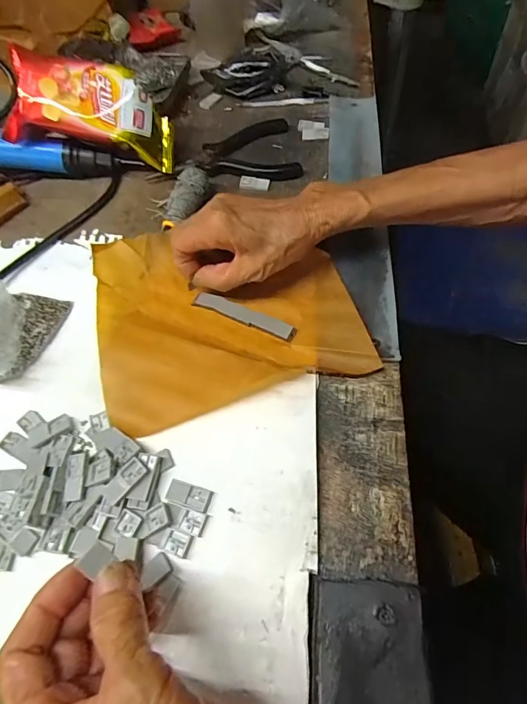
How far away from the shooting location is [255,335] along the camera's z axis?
340 millimetres

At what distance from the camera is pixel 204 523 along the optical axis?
0.273 m

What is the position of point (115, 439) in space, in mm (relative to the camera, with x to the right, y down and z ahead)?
(-97, 57, 297)

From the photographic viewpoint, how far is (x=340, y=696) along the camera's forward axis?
22.3cm

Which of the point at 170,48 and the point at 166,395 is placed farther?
the point at 170,48

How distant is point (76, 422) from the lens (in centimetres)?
31.6

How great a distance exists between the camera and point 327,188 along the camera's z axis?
0.321 m

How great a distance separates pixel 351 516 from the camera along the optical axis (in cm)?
27.3

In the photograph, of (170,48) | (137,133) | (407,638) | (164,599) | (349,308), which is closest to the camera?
(407,638)

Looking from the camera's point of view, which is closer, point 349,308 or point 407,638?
point 407,638

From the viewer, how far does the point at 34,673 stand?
18.4 cm

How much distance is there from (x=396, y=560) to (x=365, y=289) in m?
0.195

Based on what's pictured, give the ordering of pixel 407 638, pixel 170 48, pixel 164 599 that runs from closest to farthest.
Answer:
pixel 407 638
pixel 164 599
pixel 170 48

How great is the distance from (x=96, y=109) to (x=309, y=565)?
418 mm

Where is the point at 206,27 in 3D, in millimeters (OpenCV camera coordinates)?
(-72, -413, 535)

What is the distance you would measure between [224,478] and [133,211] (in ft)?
0.921

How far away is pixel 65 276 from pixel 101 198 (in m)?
0.101

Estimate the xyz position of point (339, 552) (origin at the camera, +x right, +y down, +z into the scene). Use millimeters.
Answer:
(45, 116, 263)

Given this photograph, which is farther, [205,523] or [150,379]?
[150,379]

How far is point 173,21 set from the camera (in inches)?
25.78

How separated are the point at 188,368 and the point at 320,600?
163mm

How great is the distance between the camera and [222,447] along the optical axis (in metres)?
0.294

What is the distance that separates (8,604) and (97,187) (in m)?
0.363
